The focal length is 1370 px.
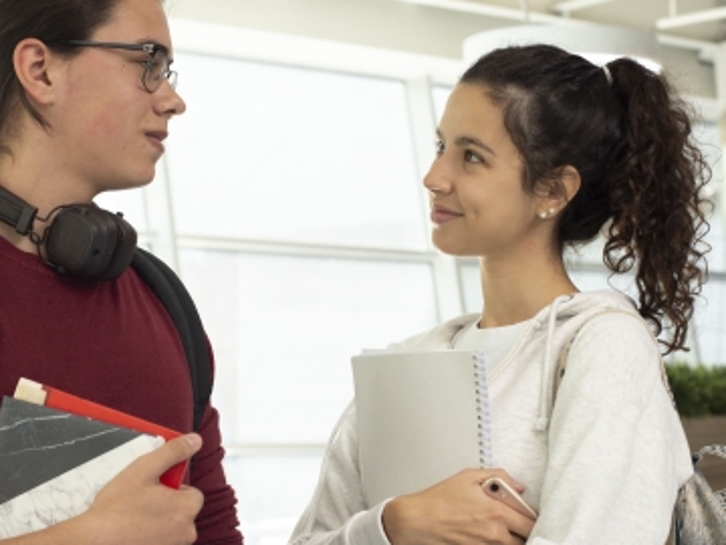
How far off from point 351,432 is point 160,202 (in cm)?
733

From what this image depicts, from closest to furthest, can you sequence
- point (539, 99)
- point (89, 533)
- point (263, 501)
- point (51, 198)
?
1. point (89, 533)
2. point (51, 198)
3. point (539, 99)
4. point (263, 501)

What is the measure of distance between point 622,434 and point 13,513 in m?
0.71

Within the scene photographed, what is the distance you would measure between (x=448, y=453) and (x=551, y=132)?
50 centimetres

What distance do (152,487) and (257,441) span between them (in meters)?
8.34

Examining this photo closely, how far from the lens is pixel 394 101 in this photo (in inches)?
422

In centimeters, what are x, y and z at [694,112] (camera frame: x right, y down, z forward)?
(52, -25, 221)

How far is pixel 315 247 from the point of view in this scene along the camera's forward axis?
9.96 m

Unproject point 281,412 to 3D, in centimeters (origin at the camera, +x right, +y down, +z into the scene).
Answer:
(-58, 100, 979)

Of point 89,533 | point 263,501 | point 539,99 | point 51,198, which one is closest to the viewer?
point 89,533

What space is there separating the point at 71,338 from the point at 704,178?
40.2 inches

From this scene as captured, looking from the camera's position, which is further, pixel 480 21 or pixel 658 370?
pixel 480 21

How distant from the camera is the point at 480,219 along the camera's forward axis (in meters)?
1.89

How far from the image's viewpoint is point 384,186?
1054 centimetres

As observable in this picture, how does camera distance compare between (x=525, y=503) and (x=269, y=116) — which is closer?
(x=525, y=503)

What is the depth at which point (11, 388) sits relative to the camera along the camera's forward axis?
1401 millimetres

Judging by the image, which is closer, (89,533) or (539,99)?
(89,533)

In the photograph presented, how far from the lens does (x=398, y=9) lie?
1004cm

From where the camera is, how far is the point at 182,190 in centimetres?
937

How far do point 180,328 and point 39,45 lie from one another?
0.38 metres

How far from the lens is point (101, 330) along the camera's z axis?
1.53 metres

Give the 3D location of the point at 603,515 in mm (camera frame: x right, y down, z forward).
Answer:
(273, 276, 1563)

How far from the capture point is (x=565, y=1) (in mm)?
10580
